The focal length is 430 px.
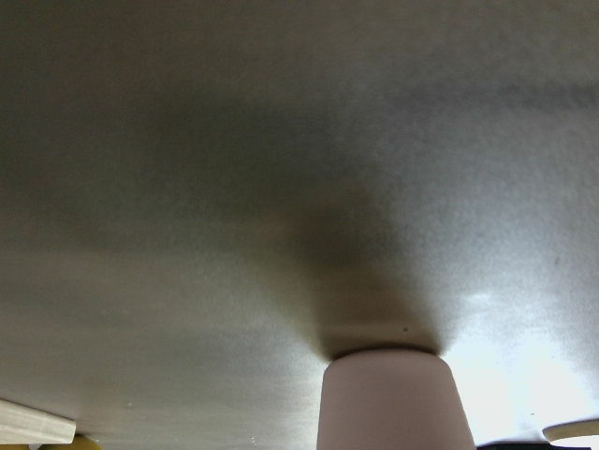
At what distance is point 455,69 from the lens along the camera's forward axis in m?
0.062

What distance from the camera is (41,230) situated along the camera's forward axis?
9.8 centimetres

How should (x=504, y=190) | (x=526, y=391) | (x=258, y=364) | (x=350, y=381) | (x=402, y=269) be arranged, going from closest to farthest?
(x=504, y=190)
(x=402, y=269)
(x=350, y=381)
(x=258, y=364)
(x=526, y=391)

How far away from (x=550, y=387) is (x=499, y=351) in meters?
0.100

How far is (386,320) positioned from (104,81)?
0.120 meters

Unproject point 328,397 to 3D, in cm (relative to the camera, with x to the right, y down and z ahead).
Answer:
(1.2, 7.4, 18.4)

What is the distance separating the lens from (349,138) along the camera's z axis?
0.241 ft

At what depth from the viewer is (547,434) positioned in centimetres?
43.5

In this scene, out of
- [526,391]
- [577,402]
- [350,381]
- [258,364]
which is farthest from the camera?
[577,402]

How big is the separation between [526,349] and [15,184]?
193 millimetres

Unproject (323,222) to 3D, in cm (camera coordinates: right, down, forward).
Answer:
(0.5, 0.0, 9.7)

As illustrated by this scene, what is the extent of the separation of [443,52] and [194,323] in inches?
4.94

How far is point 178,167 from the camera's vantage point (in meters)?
0.080

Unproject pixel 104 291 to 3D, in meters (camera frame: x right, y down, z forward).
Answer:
(-0.058, 0.020, 0.128)

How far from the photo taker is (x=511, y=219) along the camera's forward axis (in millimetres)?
96

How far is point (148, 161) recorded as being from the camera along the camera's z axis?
3.09 inches

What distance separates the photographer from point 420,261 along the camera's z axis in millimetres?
113

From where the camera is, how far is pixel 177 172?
8.1cm

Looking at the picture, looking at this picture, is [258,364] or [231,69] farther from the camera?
[258,364]

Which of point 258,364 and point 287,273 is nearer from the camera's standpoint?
point 287,273

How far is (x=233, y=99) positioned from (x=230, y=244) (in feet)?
0.150

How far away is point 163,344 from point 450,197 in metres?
0.133

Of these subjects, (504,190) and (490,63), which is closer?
(490,63)
